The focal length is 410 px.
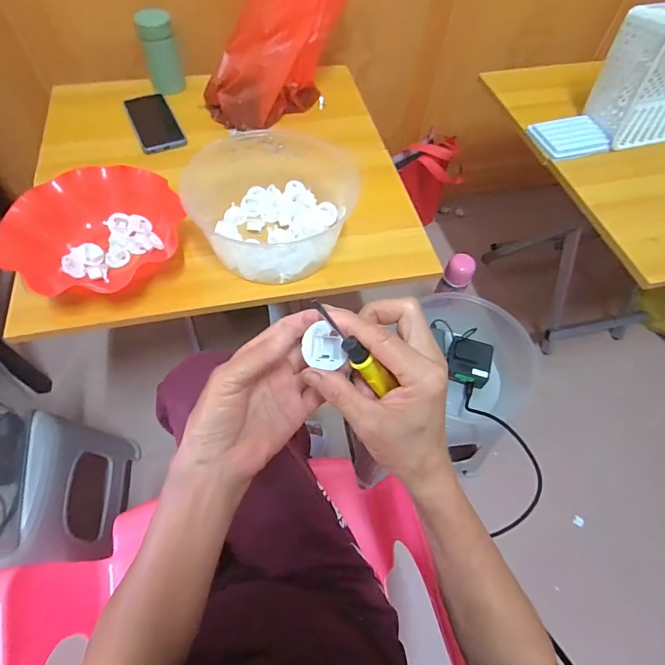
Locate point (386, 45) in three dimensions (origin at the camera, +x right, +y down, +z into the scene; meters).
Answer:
(0.124, -0.662, 0.967)

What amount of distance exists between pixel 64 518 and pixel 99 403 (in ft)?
1.358

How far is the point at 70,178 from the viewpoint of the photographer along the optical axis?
0.580m

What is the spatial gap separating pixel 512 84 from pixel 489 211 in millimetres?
537

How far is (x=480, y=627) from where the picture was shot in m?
0.297

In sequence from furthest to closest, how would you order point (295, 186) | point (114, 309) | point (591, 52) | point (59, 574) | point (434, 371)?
1. point (591, 52)
2. point (295, 186)
3. point (114, 309)
4. point (59, 574)
5. point (434, 371)

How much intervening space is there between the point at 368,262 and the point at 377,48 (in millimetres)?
650

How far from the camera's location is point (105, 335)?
103.2 centimetres

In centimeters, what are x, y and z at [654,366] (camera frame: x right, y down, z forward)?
(82.9, 9.0, 105.8)

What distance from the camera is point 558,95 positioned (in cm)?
85.7

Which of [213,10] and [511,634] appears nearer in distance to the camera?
[511,634]

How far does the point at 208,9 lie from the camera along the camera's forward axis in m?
0.860

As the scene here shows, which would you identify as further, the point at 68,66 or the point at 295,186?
the point at 68,66

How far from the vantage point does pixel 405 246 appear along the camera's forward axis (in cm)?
63.2

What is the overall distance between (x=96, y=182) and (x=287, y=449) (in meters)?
0.465

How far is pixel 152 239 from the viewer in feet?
1.881

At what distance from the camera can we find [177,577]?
0.266 metres

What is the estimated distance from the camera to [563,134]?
0.758m

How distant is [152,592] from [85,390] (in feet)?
2.869

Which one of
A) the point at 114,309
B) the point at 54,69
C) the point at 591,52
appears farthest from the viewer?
the point at 591,52

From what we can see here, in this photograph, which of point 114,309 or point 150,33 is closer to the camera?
point 114,309

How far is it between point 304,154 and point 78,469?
66.9cm

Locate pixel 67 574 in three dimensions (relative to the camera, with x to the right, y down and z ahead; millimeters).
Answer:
(-298, 273, 440)
